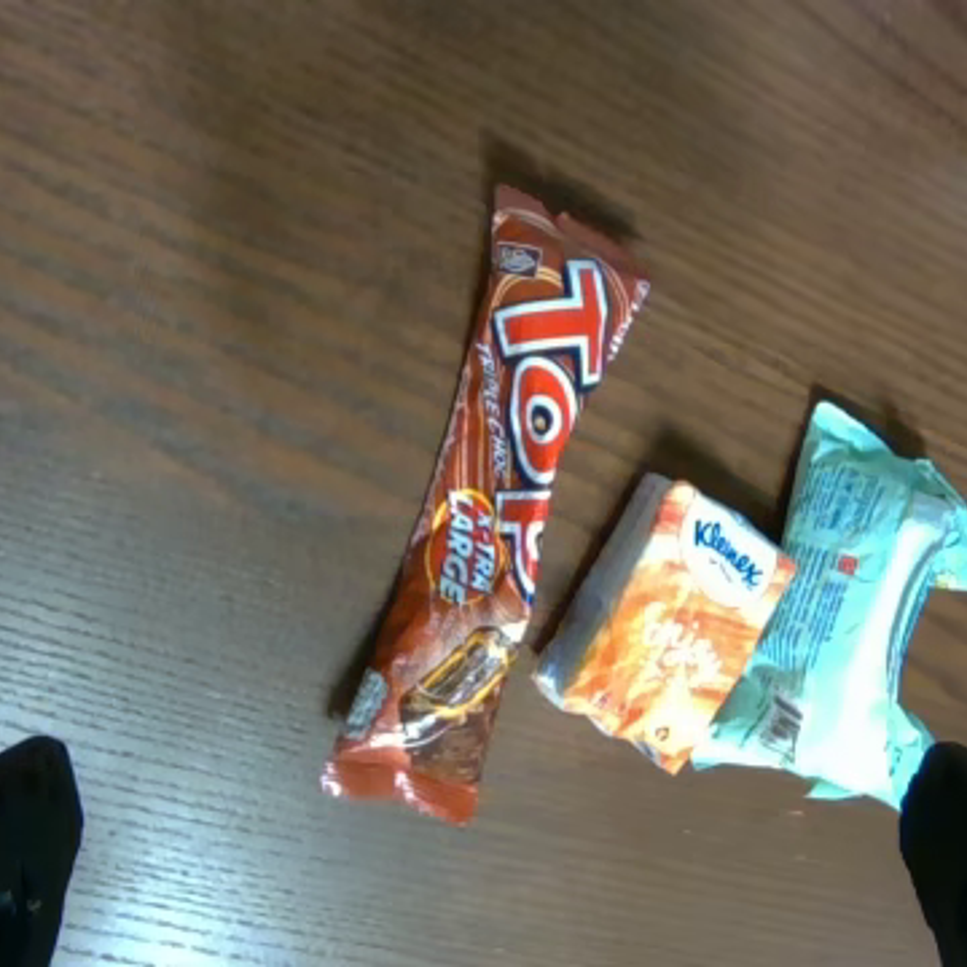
**Could you tell me how far to the left or right the orange Kleenex tissue pack seen at (678, 594) is from the fingers, in inches?**
right by 2.2 inches

**is the red snack packet seen at (565, 296) more right than the gripper fingers
Yes or no?**
yes

**Quick check: fingertips to the orange Kleenex tissue pack seen at (678, 594), along the approach axis, how far, in inches?**
5.4 inches

**How should the TCP move vertically in its camera image, up or down, to point straight at the red snack packet seen at (565, 296)?**
up

**If I'm looking through this camera, how far away is the red snack packet seen at (565, 296), in inches?**
8.9 inches

